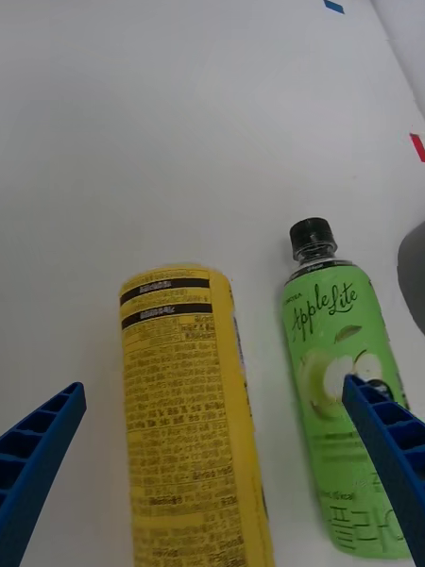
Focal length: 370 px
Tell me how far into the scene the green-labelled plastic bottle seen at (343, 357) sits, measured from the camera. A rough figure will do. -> About 0.22 meters
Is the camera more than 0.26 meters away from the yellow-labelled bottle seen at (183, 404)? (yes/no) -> No
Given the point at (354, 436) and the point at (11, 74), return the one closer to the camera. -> The point at (354, 436)
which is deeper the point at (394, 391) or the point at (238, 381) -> The point at (394, 391)
